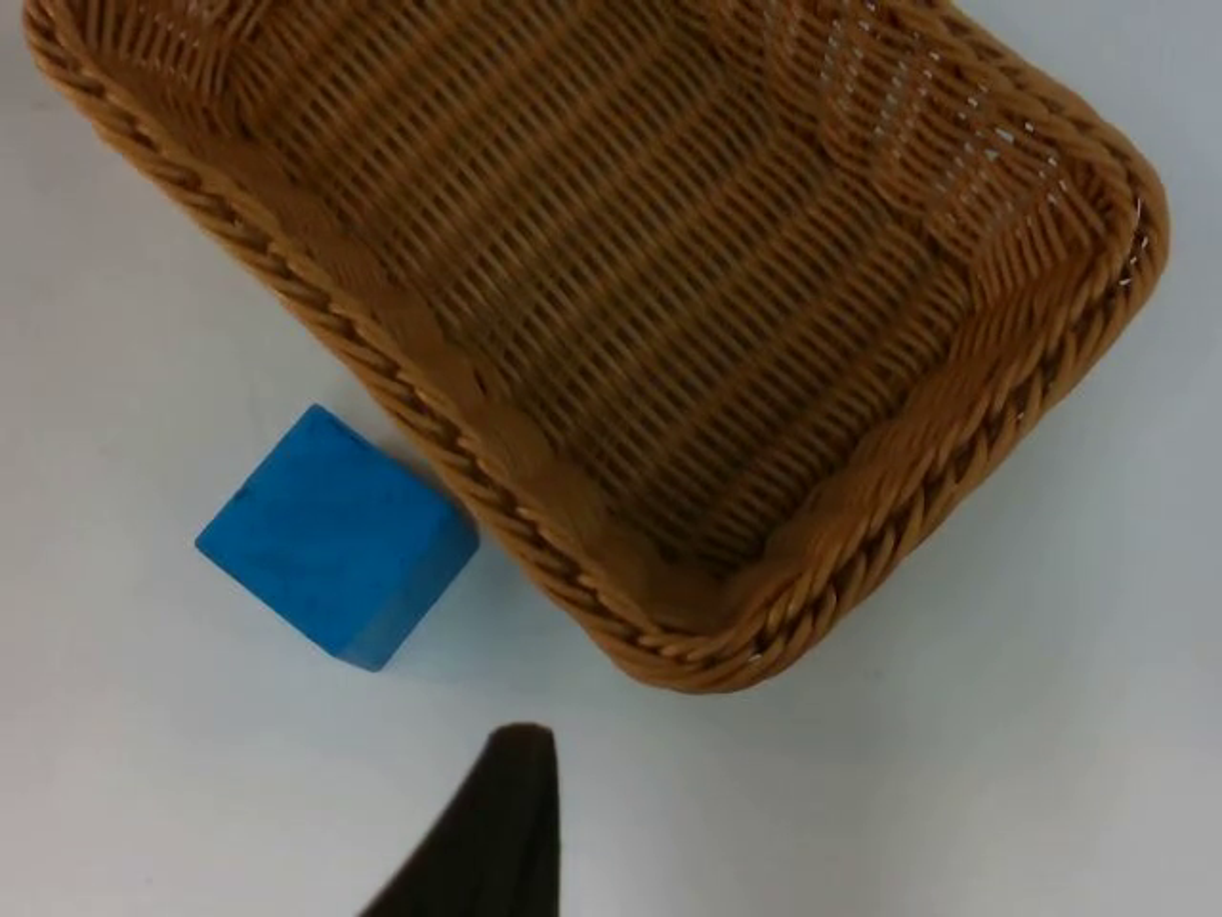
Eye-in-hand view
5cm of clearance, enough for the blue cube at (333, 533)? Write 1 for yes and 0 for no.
0
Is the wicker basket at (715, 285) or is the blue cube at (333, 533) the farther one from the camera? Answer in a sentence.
Seen from the camera, of the wicker basket at (715, 285) and the blue cube at (333, 533) the further one is the wicker basket.
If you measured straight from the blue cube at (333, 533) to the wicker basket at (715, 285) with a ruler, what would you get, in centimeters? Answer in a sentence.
The wicker basket at (715, 285) lies at a distance from the blue cube at (333, 533) of about 13.7cm.
